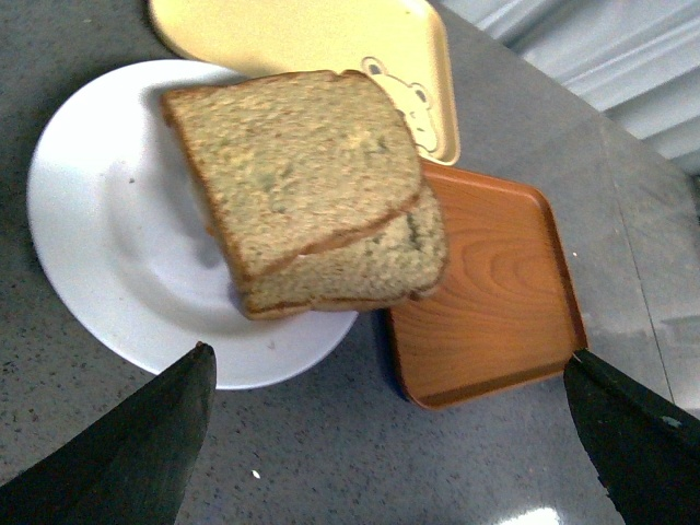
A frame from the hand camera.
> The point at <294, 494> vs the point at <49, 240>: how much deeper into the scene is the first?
About 6.2cm.
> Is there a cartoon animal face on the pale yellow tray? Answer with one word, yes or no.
Yes
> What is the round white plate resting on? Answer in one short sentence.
The plate is resting on a dark speckled countertop.
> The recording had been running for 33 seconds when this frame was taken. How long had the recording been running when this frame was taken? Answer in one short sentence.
It had been running for 33 seconds.
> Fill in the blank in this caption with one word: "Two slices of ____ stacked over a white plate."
Bread
